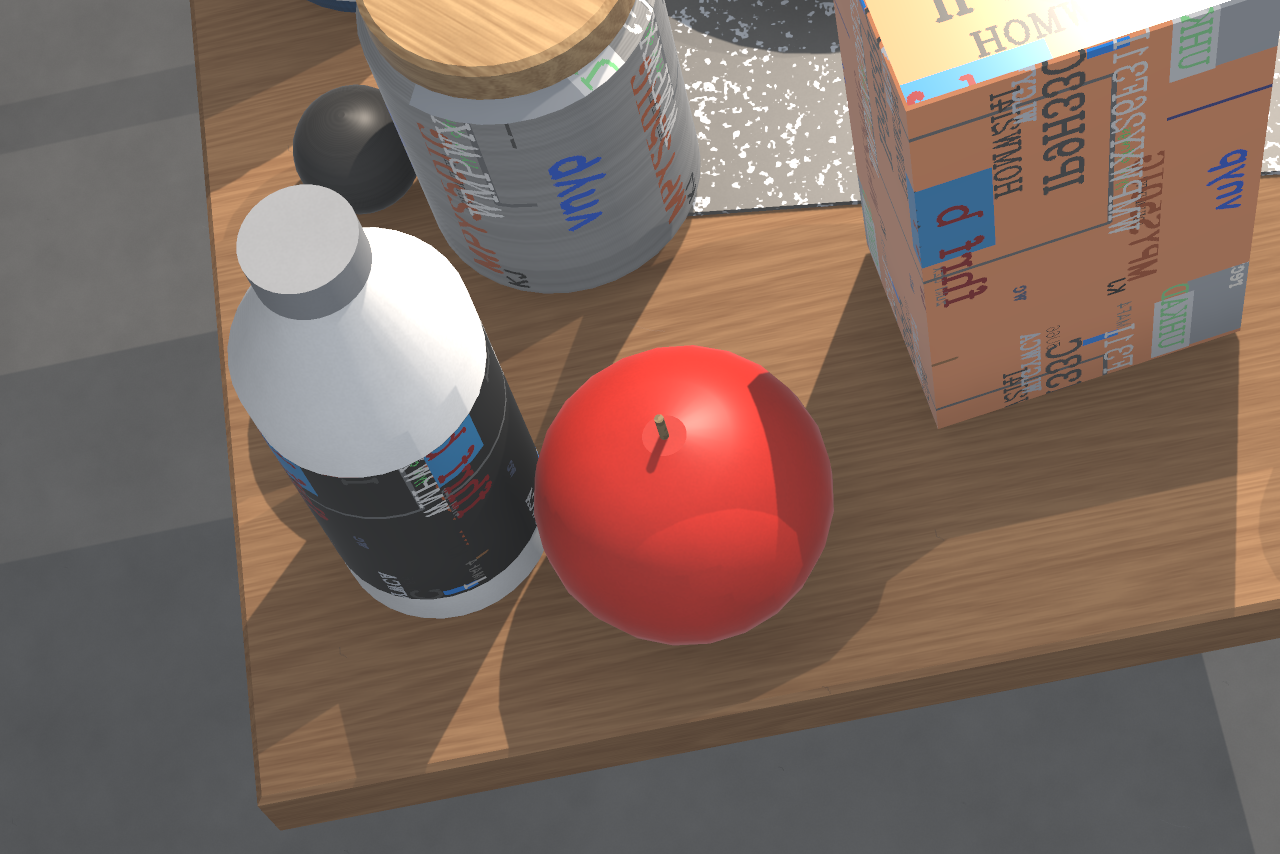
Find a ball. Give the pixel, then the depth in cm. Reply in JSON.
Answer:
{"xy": [353, 149], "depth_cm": 77.3}

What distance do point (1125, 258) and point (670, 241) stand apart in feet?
0.519

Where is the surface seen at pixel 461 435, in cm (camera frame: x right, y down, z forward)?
(-4.6, 0.2, 66.0)

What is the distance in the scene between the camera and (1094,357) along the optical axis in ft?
2.393

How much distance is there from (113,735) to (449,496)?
0.895 m

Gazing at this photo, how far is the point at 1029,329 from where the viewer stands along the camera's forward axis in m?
0.703

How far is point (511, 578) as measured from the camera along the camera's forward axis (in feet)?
2.416

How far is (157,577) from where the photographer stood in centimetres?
155.9

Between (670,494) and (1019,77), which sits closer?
(1019,77)

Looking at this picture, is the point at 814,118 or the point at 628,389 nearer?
the point at 628,389

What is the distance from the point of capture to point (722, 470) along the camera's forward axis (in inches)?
26.29

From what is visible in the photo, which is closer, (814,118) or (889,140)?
(889,140)

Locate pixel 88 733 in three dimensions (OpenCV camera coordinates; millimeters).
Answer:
(-327, 182, 1521)

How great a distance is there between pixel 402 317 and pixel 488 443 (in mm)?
60

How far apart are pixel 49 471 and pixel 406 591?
3.047ft

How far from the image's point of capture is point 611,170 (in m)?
0.724

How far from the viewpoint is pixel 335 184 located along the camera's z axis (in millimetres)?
778

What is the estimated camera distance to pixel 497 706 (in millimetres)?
727
